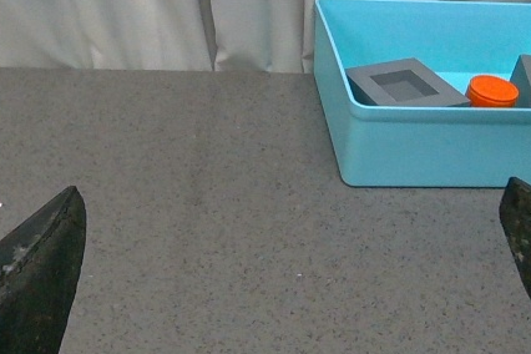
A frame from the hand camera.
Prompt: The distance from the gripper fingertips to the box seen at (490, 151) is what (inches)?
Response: Approximately 16.3in.

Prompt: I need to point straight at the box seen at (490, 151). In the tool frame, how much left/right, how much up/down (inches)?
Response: 8.7in to the right and 7.7in down.

